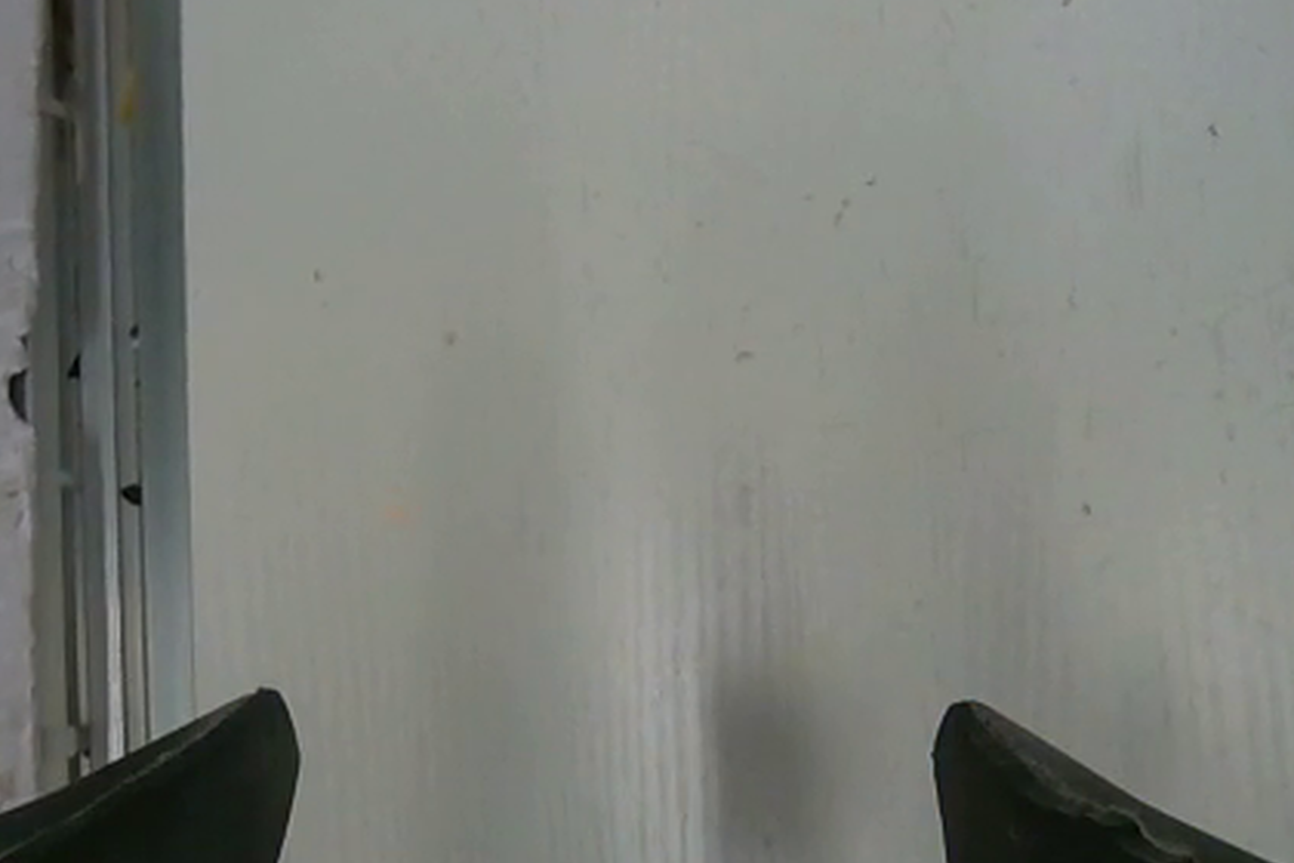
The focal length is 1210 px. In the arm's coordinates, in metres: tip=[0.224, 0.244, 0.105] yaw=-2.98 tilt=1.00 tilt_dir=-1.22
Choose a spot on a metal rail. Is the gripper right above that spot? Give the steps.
Metal rail: at (109, 303)
Going straight down, the gripper lands at: (760, 720)
Error right in the image ≈ -0.161 m
Error up in the image ≈ 0.099 m
Image right, in the arm's axes = (cos(yaw), sin(yaw)) = (cos(-2.98), sin(-2.98)) = (-0.987, -0.161)
Image up, in the arm's axes = (-sin(yaw), cos(yaw)) = (0.161, -0.987)
Move = error right · image right + error up · image up = -0.161 · (-0.987, -0.161) + 0.099 · (0.161, -0.987) = (0.175, -0.072) m
Target = tip + move = (0.224, 0.244) + (0.175, -0.072) = (0.399, 0.172) m
Length of the move = √(0.175² + (-0.072)²) = 0.189 m
Lined up (within 0.02 m)? 0.189 ≥ 0.02, so no
